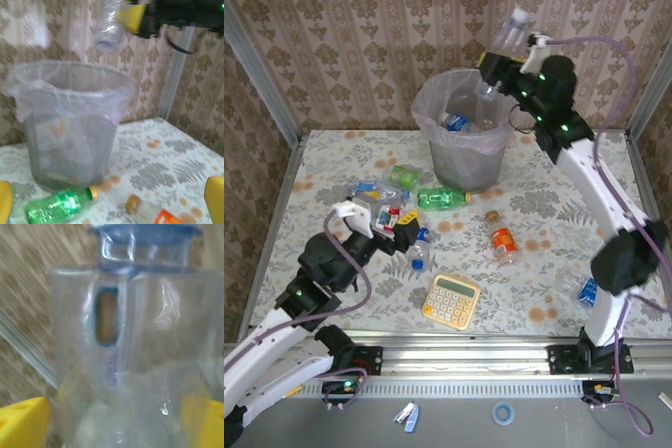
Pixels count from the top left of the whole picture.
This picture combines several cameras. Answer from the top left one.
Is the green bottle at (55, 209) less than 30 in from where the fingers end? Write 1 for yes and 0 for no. 1
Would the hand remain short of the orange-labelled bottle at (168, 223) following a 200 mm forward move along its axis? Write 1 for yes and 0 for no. 0
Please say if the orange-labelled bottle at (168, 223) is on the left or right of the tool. right
